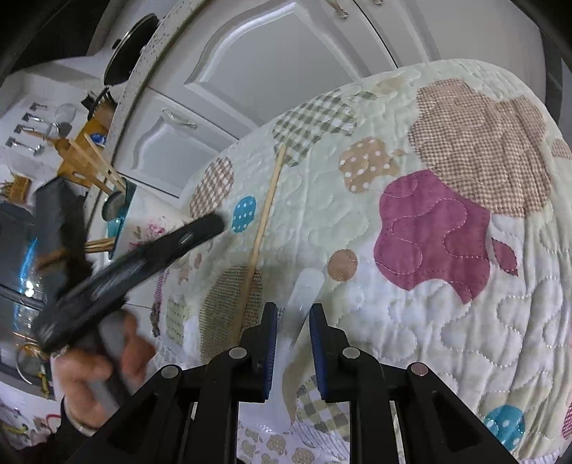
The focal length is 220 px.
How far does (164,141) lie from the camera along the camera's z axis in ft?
1.825

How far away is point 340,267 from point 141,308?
0.791 meters

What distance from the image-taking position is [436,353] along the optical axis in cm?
8.1

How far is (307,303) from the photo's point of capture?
14.7 centimetres

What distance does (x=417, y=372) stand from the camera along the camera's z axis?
5.7 cm

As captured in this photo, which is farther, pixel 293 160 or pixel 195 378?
pixel 293 160

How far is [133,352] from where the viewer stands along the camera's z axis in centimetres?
11.8

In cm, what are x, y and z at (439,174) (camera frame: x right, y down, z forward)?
(9.5, -3.8, 11.2)

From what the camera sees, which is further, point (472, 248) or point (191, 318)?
point (191, 318)

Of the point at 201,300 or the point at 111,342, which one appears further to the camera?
the point at 201,300

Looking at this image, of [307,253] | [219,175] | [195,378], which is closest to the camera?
[195,378]

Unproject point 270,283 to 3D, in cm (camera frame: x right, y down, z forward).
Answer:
(-1.3, 4.2, 17.7)

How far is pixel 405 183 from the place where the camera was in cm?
12.8

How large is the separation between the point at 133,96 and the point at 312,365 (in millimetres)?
608

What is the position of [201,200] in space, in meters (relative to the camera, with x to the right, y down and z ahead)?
(-0.135, -0.052, 0.339)

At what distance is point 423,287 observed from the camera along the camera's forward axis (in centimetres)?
10.1

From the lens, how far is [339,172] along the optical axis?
168 millimetres

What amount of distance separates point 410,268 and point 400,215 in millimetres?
34

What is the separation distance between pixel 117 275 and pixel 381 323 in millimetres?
146

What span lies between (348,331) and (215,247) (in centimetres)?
18.5

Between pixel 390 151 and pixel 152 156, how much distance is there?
0.720m

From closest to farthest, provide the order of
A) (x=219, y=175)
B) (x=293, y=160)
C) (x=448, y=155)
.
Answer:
(x=448, y=155) → (x=293, y=160) → (x=219, y=175)

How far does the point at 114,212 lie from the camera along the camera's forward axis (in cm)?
21.4
